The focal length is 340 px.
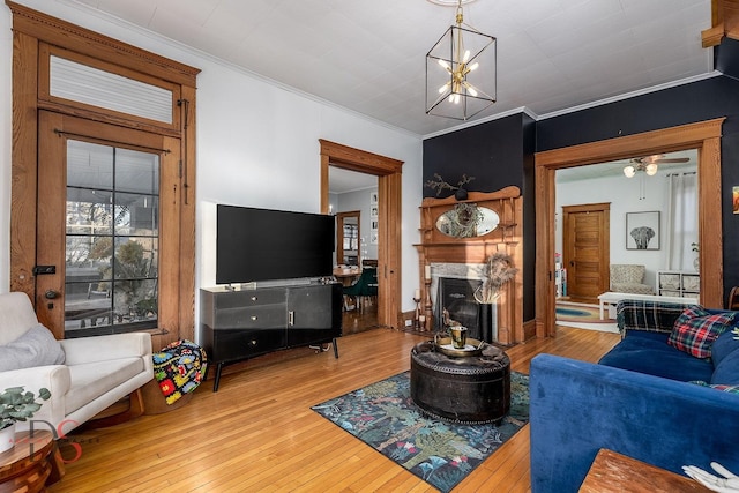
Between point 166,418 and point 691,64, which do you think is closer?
point 166,418

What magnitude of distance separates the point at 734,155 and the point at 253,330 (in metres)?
5.07

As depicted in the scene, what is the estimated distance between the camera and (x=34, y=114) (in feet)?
7.89

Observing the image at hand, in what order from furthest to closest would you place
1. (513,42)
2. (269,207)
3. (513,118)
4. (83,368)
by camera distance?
1. (513,118)
2. (269,207)
3. (513,42)
4. (83,368)

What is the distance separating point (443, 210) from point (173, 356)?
13.1 ft

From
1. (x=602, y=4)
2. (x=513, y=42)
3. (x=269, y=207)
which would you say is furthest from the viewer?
(x=269, y=207)

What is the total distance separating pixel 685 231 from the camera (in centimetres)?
700

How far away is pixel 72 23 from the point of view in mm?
2545

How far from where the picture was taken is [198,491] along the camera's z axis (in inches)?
67.0

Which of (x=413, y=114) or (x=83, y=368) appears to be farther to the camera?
(x=413, y=114)

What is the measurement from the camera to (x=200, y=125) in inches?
126

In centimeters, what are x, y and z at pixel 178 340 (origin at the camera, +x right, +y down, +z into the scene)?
(-172, 84, 303)

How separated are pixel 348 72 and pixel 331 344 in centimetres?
314

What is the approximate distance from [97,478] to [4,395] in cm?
80

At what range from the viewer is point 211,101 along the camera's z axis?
329cm

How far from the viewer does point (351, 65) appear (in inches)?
135

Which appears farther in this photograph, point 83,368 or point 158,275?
point 158,275

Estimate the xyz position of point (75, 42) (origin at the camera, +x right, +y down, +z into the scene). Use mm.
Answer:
(-2237, -1556, 2562)

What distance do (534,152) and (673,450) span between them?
4315 millimetres

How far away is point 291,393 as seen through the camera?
286 centimetres

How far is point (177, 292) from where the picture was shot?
9.98ft

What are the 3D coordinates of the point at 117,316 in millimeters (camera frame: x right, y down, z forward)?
(-2080, 581, 2775)

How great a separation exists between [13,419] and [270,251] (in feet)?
7.13
